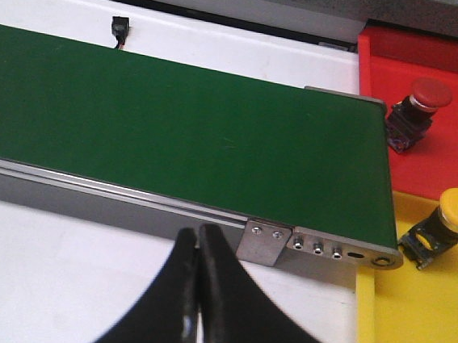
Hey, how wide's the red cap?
Around 3.6 centimeters
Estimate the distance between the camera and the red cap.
Around 37.9 centimeters
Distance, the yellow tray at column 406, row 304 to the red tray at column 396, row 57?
Around 32.5 centimeters
